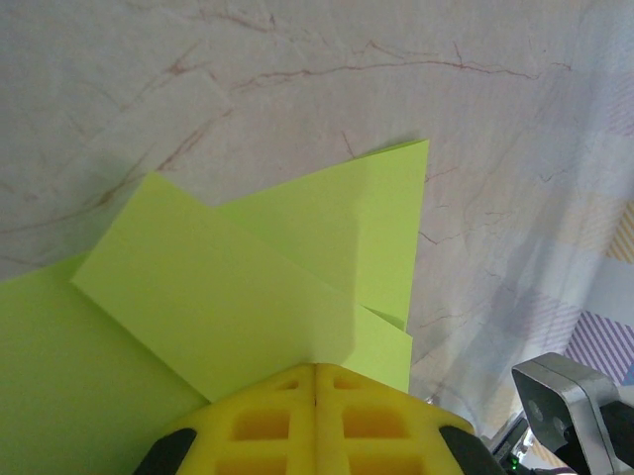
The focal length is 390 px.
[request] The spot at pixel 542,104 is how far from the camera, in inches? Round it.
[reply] Around 6 inches
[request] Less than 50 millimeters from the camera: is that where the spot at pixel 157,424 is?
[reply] No
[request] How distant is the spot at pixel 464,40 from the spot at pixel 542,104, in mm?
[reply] Around 76 millimeters
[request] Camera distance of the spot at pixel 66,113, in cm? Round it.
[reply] Around 4 centimeters
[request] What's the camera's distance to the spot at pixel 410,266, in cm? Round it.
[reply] Around 11 centimeters
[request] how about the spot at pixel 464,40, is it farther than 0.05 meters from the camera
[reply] Yes
